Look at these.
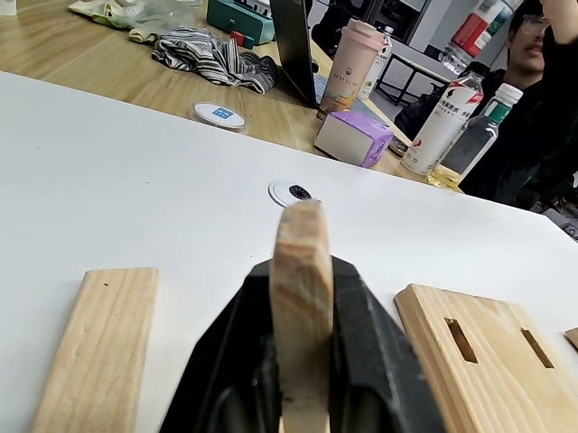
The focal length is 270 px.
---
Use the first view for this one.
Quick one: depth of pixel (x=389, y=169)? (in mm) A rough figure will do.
568
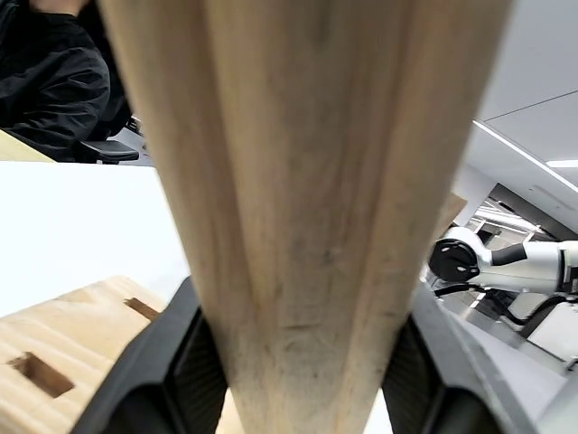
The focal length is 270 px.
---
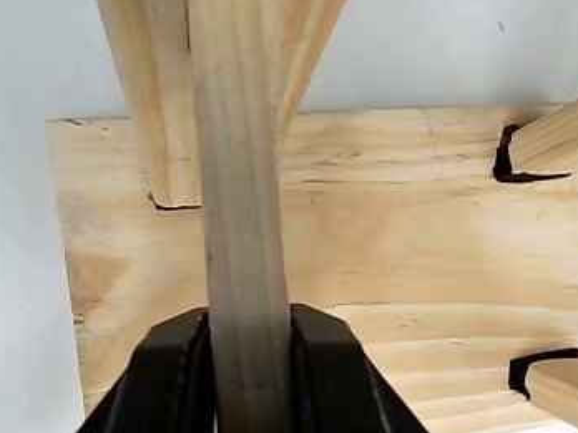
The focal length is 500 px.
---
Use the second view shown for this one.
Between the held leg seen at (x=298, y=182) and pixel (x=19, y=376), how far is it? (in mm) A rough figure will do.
214
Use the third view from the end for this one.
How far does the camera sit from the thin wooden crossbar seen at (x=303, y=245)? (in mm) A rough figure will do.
57
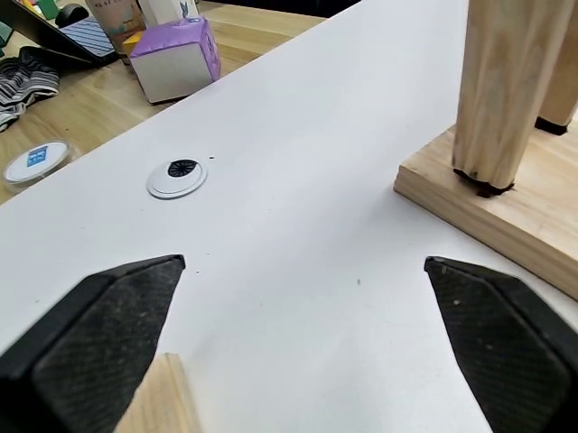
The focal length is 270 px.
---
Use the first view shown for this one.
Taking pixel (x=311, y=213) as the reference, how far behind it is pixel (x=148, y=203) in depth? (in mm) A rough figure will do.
166
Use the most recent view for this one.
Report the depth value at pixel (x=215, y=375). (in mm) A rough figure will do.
164
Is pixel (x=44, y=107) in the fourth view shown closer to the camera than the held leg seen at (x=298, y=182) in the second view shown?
No
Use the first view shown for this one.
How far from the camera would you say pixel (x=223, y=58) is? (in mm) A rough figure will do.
575
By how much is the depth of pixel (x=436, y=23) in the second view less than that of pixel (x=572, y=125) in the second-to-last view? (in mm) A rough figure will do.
157
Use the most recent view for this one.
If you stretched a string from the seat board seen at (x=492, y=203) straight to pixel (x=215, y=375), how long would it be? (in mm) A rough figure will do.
204
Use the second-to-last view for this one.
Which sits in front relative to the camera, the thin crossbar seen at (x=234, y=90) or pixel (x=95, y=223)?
thin crossbar seen at (x=234, y=90)
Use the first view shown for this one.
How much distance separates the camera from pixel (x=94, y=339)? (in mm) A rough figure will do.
144
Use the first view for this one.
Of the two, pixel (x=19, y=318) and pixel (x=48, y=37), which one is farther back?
pixel (x=48, y=37)
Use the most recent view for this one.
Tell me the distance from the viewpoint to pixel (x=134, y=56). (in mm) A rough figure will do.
368
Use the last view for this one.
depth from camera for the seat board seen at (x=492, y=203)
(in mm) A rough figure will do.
178
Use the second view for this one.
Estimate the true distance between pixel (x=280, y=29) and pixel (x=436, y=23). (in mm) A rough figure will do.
19
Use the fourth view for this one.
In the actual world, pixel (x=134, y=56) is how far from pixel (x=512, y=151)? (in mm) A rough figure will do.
447
